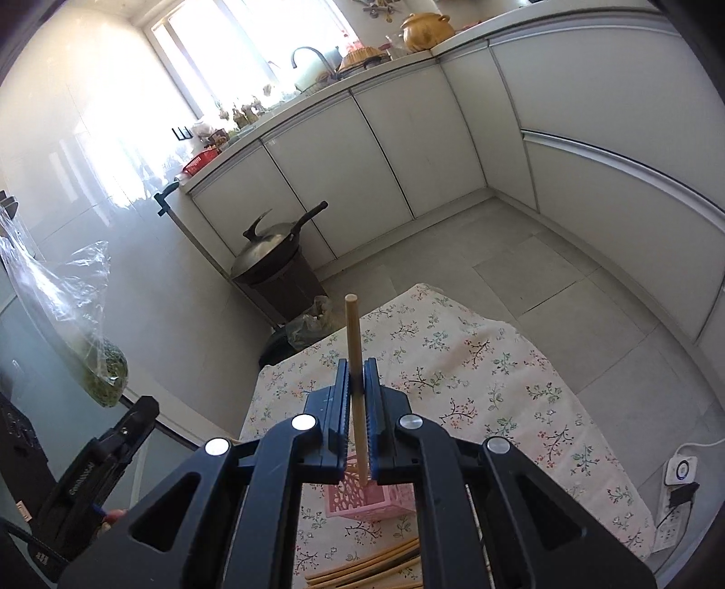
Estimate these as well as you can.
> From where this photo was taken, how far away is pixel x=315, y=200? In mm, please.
1123 millimetres
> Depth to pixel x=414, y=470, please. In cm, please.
6.6 centimetres
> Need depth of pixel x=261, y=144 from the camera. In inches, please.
37.4 inches
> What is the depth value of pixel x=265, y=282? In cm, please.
98.7 centimetres
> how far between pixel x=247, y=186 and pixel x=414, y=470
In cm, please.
120.2 centimetres
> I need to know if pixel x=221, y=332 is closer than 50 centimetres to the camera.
Nope
